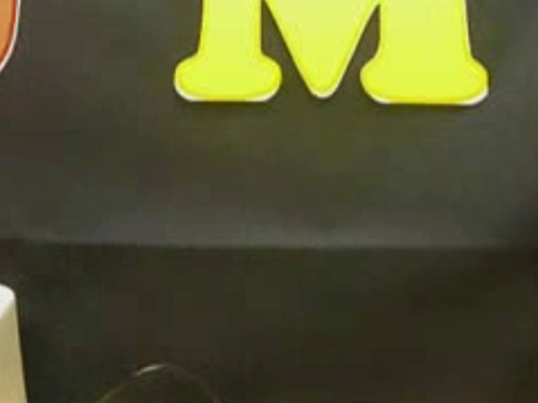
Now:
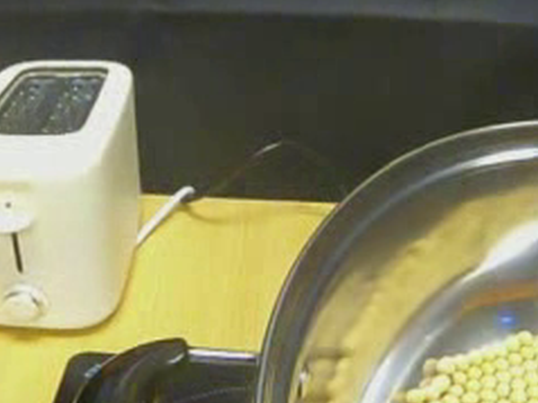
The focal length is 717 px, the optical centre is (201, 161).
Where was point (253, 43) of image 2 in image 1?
[146, 269]
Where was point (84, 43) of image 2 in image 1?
out of view
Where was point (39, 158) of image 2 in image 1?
out of view
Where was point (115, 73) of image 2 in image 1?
out of view
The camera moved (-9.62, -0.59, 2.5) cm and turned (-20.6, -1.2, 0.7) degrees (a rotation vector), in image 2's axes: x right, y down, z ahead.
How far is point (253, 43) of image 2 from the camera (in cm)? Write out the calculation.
Match in image 1: (146, 269)
Lens distortion: too large to triangulate
Estimated depth ≈ 73.4 cm
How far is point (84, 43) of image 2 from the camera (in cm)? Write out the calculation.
Match in image 1: out of view, so can't triangulate
Estimated depth ≈ 73.0 cm
